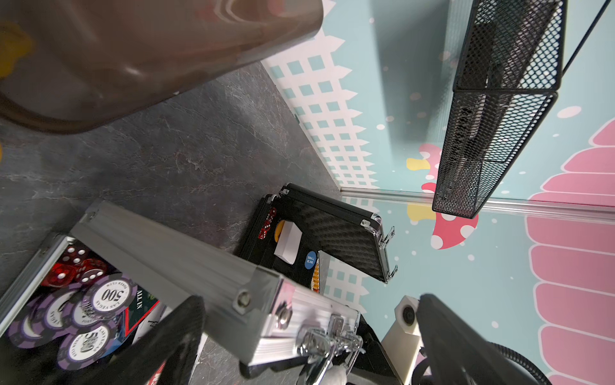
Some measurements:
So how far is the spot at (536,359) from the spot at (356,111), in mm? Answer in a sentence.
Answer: The segment joining the spot at (536,359) and the spot at (356,111) has a length of 754mm.
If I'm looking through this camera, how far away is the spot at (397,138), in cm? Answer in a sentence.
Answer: From where the picture was taken, the spot at (397,138) is about 55.3cm away.
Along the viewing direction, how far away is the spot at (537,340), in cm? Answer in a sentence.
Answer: The camera sees the spot at (537,340) at a depth of 56.6cm.
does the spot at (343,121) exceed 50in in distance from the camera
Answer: No
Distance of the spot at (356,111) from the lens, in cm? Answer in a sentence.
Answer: Seen from the camera, the spot at (356,111) lies at a depth of 50.7cm.
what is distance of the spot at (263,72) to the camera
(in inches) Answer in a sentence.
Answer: The camera sees the spot at (263,72) at a depth of 15.0in.
